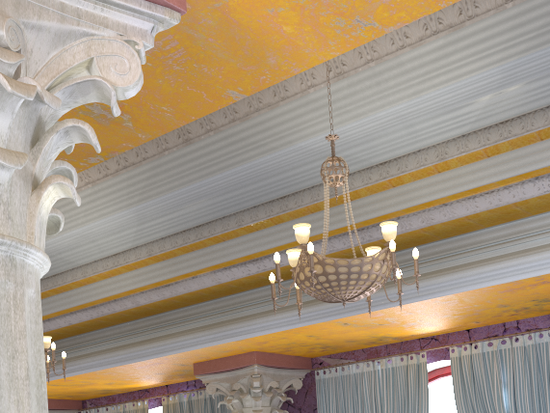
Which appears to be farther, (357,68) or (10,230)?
(357,68)

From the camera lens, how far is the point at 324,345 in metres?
9.57

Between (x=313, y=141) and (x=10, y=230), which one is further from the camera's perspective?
(x=313, y=141)

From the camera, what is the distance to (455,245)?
761cm

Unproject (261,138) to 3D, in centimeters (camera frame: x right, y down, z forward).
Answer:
(-10, -54, 736)

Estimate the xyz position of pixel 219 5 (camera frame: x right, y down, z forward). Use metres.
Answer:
(-0.17, -0.62, 2.98)

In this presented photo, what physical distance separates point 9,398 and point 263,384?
7.86m

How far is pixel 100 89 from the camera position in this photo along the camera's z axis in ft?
8.54

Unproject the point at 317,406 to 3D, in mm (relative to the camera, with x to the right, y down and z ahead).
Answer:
(506, 2430, 10074)

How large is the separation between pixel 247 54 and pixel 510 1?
320 centimetres

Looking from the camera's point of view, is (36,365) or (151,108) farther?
(151,108)

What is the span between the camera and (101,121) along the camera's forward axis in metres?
3.75

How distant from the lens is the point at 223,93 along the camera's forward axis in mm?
3553

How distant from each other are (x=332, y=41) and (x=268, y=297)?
588 centimetres

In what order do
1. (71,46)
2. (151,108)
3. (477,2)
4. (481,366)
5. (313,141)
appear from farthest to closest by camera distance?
(481,366), (313,141), (477,2), (151,108), (71,46)

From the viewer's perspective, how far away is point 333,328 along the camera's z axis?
28.0ft

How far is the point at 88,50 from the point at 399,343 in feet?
24.8

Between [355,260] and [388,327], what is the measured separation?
351 cm

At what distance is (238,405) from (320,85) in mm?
4519

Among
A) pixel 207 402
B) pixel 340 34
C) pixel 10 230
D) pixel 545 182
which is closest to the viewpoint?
pixel 10 230

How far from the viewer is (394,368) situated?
9.37 m

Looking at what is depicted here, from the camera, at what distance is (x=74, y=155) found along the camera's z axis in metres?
4.08

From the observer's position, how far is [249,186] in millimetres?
7909
